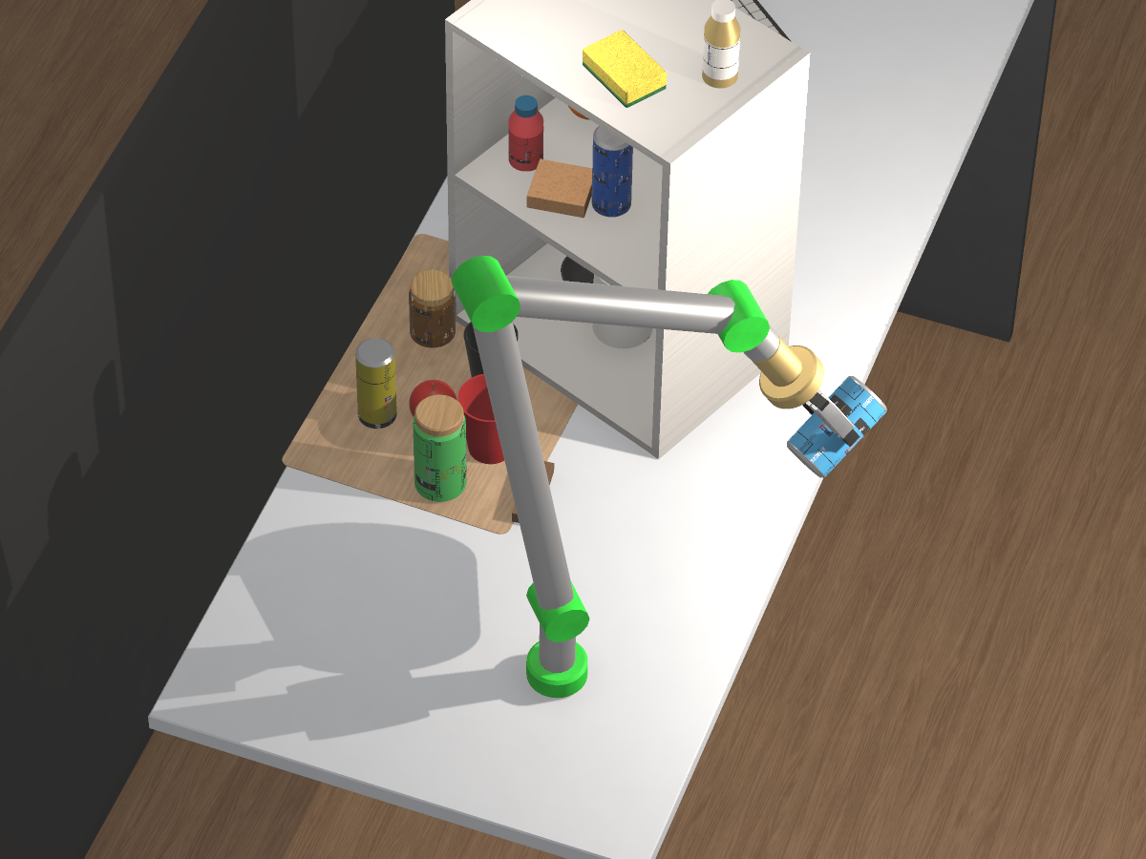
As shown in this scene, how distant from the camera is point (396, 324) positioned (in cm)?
592.2

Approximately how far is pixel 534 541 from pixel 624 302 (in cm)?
39.2

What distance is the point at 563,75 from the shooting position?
17.842 feet

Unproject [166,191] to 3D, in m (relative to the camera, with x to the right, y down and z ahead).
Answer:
(-0.569, -0.333, 5.939)

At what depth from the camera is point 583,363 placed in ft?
19.23

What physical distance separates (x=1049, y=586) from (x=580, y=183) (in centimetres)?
146.6

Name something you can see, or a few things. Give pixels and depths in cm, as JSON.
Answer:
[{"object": "bottle", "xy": [721, 46], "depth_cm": 537.1}]

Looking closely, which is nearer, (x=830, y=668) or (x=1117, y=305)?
(x=830, y=668)

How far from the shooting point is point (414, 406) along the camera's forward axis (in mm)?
5764

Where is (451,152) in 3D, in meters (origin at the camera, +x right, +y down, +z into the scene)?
(-0.163, -0.371, 5.681)

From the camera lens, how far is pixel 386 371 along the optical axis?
18.730 feet

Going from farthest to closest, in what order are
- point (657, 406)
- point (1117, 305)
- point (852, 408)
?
point (1117, 305) > point (657, 406) > point (852, 408)

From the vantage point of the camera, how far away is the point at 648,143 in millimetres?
5359

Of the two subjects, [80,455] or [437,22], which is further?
[437,22]

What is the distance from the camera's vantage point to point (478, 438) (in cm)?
570.9

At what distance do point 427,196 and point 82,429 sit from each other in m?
1.46

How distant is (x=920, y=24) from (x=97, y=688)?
157.0 cm

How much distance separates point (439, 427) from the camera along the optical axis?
5.60 metres
